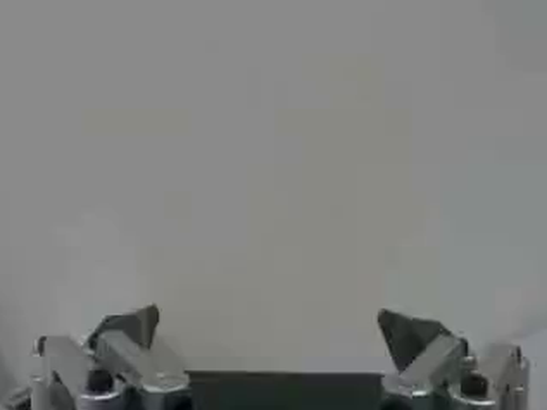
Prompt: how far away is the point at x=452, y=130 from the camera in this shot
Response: The estimated depth of the point at x=452, y=130 from the camera is 0.647 metres.

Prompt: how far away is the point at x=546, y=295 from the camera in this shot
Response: The estimated depth of the point at x=546, y=295 from the camera is 0.681 metres.

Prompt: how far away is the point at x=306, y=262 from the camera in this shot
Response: The estimated depth of the point at x=306, y=262 from the camera is 0.707 metres.

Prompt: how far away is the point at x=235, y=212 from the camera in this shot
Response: The estimated depth of the point at x=235, y=212 from the camera is 0.703 metres.

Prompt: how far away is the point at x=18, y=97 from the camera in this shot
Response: The estimated depth of the point at x=18, y=97 from the camera is 0.706 metres.

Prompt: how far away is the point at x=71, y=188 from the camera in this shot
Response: The estimated depth of the point at x=71, y=188 from the camera is 0.725 metres.

